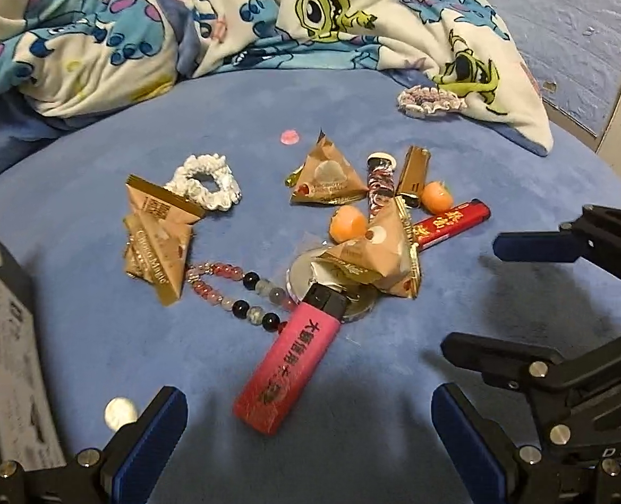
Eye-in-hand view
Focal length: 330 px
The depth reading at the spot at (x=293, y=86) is 15.7 in.
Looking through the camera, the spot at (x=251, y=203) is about 9.3 in away.
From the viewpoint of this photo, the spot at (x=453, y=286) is 7.3 in away.
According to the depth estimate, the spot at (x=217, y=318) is 6.9 in from the camera.
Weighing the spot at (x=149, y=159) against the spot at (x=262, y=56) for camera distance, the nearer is the spot at (x=149, y=159).
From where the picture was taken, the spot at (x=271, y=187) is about 9.8 in away.
